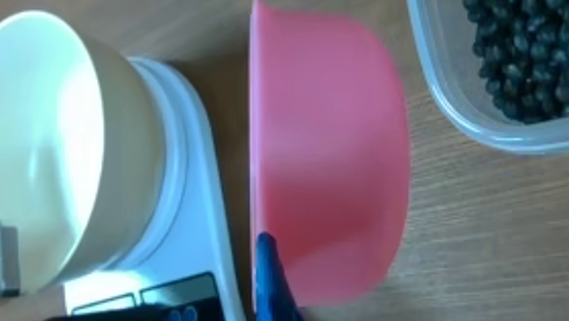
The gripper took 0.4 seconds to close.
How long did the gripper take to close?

It took 0.4 seconds to close.

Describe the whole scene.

A brown wood-grain surface holds a white scale with a pale bowl on it, next to a pink, curved plastic object. A clear container with small, dark, shiny pieces is in the top right corner. A dark blue tip pokes in at the bottom edge, and the picture is a bit blurry.

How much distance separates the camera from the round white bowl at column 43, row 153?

About 0.467 m

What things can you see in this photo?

There is a pale bowl on a white scale, a pink plastic object that looks like a bowl, and a clear container of small black pieces.

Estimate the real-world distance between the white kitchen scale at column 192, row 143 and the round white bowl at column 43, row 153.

About 0.124 m

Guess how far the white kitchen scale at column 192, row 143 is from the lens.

About 0.413 m

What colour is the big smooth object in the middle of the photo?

Pink

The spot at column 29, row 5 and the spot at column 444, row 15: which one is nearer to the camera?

The spot at column 444, row 15

